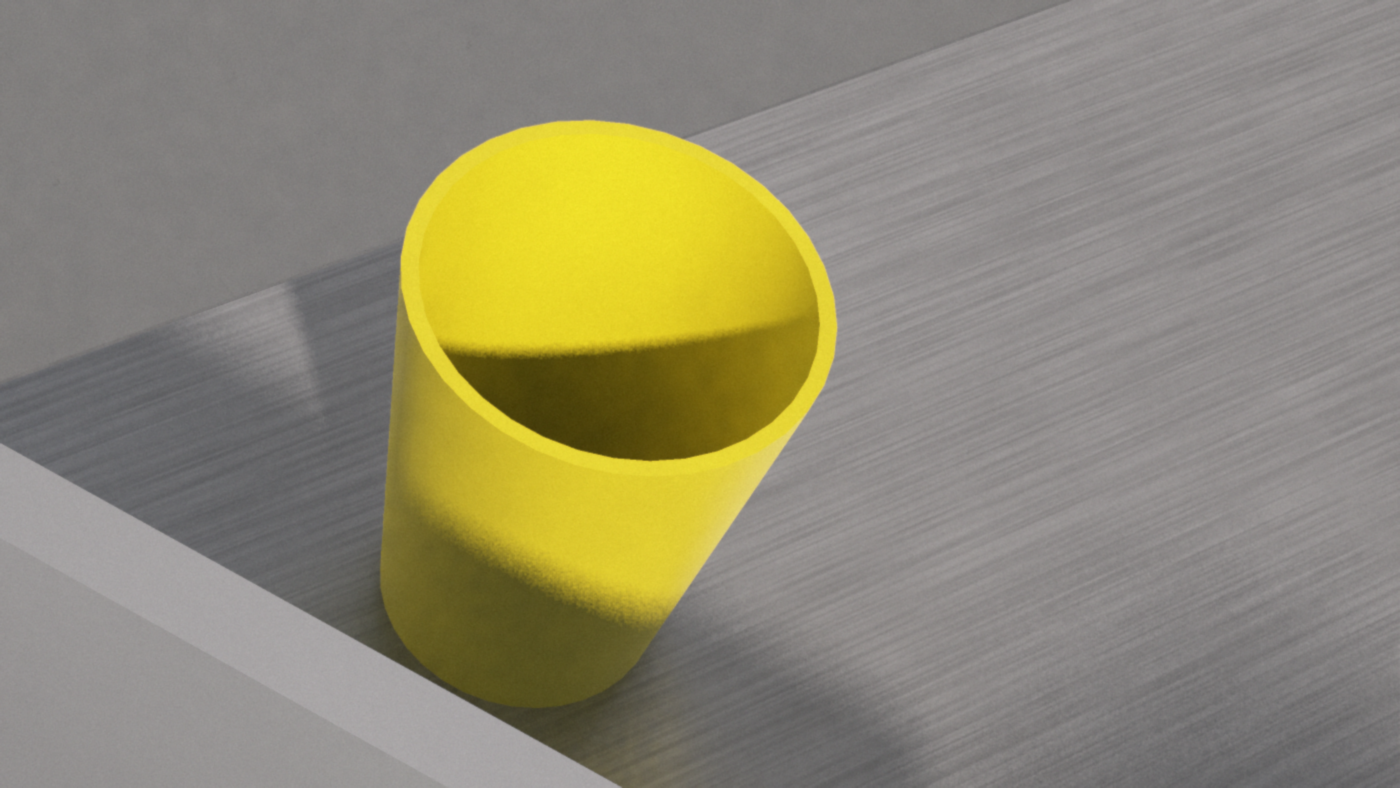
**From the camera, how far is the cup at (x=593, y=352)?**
Roughly 698 mm.

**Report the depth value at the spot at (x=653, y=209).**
I'd estimate 672 mm.

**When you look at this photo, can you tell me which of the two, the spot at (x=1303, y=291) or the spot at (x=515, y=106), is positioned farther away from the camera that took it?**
The spot at (x=515, y=106), it's more distant.

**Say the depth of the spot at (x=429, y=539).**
662 mm from the camera.

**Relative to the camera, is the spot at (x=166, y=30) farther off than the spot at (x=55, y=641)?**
Yes.

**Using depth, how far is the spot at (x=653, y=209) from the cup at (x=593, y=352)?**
38 mm

